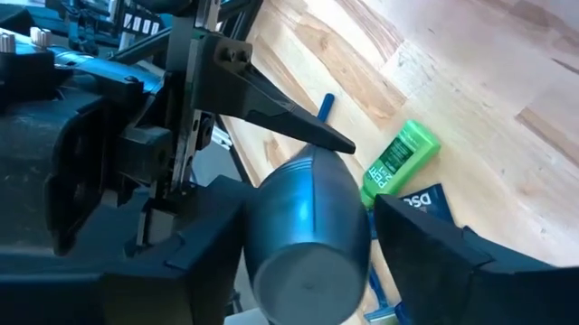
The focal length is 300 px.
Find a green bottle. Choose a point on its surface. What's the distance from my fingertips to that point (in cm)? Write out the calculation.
Where the fingertips would meet: at (318, 213), depth ≈ 10.9 cm
Green bottle: at (414, 145), depth ≈ 26.6 cm
Forward = object depth − fingertip depth = 26.6 − 10.9 = 15.7 cm
Right of the fingertips ≈ 10.3 cm
Down from the fingertips ≈ -3.4 cm
Straight-line distance = √(forward² + right² + down²) = √(15.7² + 10.3² + (-3.4)²) = 19.1 cm
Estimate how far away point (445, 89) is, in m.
0.268
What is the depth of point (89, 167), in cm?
10.9
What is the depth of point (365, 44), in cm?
33.7
